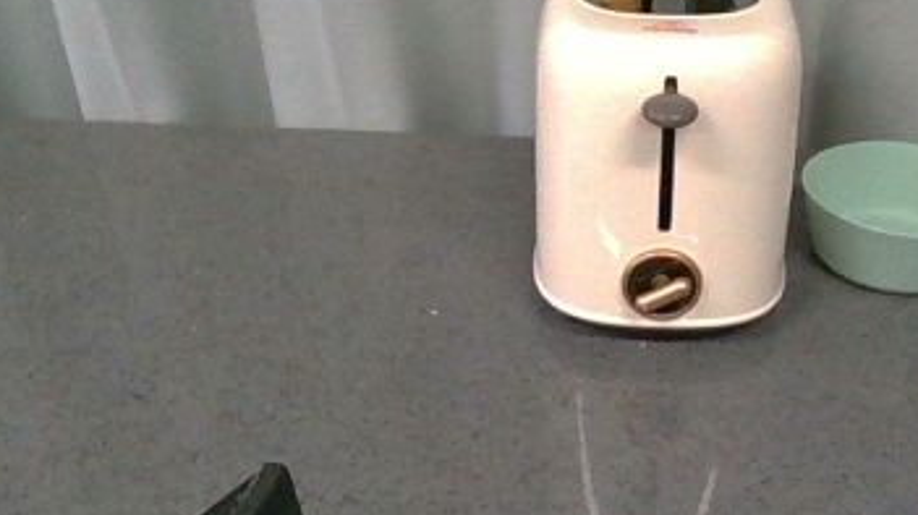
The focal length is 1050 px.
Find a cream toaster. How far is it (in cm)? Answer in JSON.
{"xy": [670, 105], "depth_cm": 45.6}
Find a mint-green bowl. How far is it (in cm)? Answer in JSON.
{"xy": [895, 236], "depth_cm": 56.0}
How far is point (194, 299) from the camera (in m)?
0.583
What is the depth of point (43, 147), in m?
0.760
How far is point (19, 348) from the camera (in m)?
0.541
